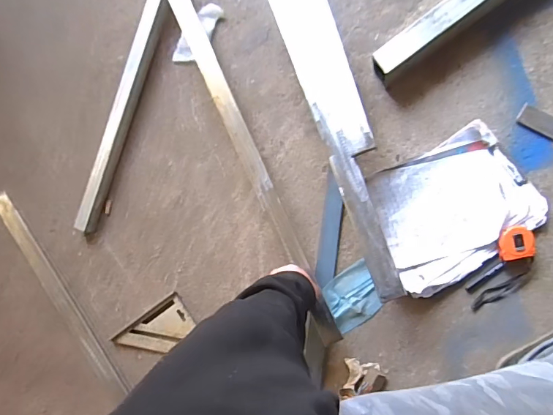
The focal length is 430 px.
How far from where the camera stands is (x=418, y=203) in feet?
2.653

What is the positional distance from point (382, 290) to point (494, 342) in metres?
0.254

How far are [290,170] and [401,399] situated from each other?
55.0 centimetres

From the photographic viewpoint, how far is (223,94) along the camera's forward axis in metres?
0.885

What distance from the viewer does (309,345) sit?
0.817m

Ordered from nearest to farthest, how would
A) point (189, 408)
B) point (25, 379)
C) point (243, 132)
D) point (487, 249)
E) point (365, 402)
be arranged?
point (189, 408), point (365, 402), point (487, 249), point (243, 132), point (25, 379)

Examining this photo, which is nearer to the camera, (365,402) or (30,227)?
(365,402)

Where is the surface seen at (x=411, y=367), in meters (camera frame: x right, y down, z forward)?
(0.266, 0.315, 0.784)

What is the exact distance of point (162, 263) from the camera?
3.101 ft

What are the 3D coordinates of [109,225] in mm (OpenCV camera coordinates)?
(-360, 46, 974)

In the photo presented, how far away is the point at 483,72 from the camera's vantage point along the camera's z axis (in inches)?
32.60

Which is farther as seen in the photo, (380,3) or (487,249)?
(380,3)

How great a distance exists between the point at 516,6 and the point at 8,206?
1.146 meters

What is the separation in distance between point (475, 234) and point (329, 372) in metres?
0.393

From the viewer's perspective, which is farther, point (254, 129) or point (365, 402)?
point (254, 129)

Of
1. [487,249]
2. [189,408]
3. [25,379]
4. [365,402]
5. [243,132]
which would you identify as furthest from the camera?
[25,379]

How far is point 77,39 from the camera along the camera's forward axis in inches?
41.45

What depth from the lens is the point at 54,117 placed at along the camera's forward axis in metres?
1.033

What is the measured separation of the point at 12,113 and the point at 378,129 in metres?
0.837

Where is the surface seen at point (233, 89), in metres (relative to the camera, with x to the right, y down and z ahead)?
(-0.085, -0.243, 0.950)

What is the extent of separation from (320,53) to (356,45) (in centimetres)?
12.7

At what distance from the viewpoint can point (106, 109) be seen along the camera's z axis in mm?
1009

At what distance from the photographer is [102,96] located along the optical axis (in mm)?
1017
